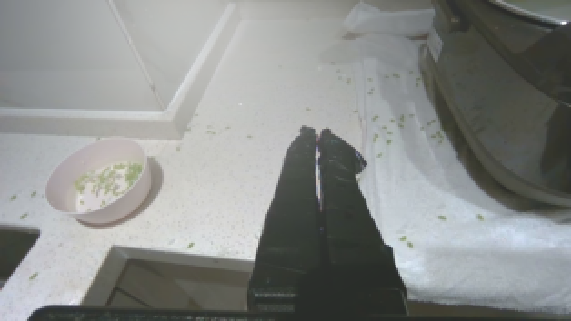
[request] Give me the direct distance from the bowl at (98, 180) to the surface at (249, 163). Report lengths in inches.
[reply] 8.1
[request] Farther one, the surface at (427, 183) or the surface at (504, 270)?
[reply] surface at (427, 183)
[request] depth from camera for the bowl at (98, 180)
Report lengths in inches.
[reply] 15.4
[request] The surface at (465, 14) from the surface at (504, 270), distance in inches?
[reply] 11.0
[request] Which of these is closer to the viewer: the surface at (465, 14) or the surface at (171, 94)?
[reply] surface at (465, 14)
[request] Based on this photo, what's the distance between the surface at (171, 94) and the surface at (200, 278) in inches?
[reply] 10.9
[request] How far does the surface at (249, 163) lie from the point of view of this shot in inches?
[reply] 16.1
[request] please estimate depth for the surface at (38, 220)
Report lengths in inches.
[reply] 14.5
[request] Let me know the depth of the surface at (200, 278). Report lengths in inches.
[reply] 16.2
